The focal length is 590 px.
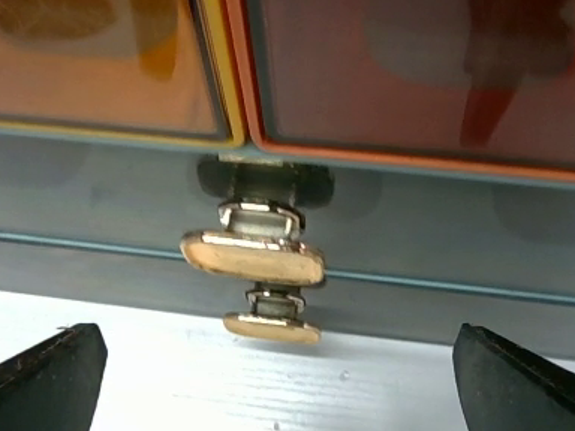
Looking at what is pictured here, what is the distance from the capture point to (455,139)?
11.5 centimetres

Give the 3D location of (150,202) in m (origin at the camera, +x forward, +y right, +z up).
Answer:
(0.163, -0.038, 0.003)

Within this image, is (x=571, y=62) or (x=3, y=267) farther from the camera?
(x=3, y=267)

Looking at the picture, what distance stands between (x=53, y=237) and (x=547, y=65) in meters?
0.167

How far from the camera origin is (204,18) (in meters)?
0.092

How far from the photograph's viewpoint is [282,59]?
0.098 metres

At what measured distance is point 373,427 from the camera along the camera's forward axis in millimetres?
257

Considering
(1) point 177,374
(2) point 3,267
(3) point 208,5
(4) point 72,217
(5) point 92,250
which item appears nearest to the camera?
(3) point 208,5

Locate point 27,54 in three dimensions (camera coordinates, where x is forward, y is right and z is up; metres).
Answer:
(0.106, -0.046, 0.029)

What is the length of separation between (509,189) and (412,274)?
0.067 metres

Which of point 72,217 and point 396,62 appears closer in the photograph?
point 396,62

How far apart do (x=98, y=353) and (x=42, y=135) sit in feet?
0.178

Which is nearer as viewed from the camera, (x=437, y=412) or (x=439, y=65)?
(x=439, y=65)

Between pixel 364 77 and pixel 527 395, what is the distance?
0.062 m

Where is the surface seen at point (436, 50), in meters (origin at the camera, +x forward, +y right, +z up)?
(0.092, 0.023, 0.025)

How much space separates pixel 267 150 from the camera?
12.8 centimetres

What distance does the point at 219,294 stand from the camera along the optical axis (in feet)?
0.787

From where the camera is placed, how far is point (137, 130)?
0.415 ft

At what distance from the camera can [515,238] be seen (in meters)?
0.155

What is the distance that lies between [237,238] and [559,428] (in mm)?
87

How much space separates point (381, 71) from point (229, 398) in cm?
20.1

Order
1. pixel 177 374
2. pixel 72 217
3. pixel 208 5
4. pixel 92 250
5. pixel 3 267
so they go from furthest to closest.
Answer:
1. pixel 177 374
2. pixel 3 267
3. pixel 92 250
4. pixel 72 217
5. pixel 208 5

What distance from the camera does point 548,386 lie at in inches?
3.81
